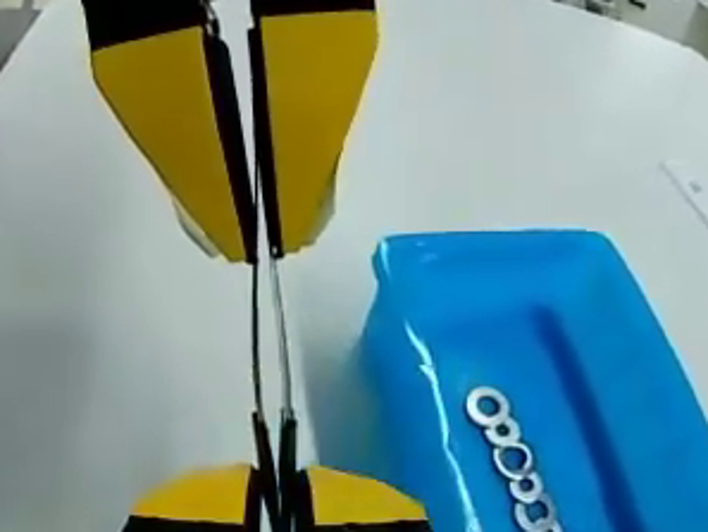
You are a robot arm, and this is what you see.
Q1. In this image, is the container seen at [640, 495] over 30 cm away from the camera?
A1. No.

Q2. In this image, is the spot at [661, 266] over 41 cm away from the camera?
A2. No.

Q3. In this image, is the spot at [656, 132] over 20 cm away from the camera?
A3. Yes.

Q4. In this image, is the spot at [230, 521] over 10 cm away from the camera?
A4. No.

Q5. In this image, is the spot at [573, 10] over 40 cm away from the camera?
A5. Yes.

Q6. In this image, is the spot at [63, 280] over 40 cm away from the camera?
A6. No.

